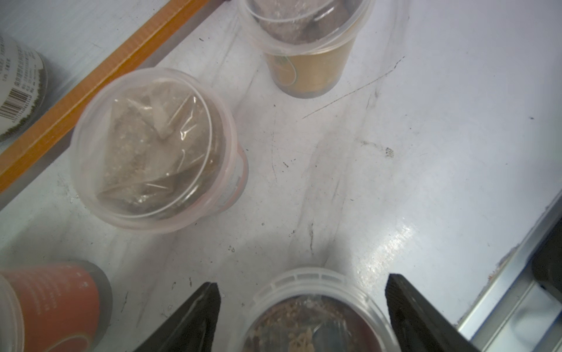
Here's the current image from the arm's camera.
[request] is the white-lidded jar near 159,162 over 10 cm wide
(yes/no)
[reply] No.
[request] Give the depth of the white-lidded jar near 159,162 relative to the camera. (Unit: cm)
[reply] 8.8 cm.
